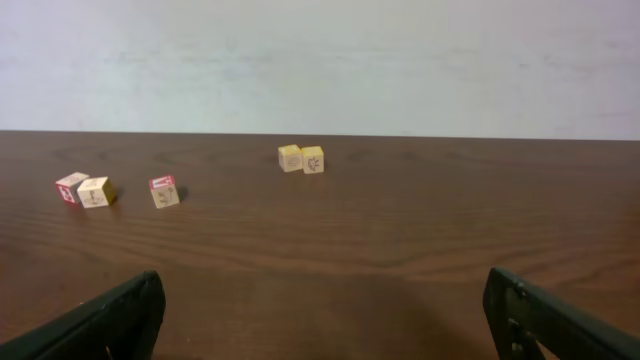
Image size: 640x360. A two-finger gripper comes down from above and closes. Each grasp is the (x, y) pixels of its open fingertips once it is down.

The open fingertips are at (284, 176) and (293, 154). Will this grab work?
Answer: Yes

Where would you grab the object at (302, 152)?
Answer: [[275, 162], [327, 162]]

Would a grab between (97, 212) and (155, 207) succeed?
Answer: No

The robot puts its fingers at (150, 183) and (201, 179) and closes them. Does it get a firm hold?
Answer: No

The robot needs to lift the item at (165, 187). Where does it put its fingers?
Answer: [[145, 201], [186, 191]]

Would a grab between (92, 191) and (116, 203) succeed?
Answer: No

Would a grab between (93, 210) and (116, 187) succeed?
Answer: Yes

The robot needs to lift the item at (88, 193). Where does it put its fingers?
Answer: [[89, 214], [117, 183]]

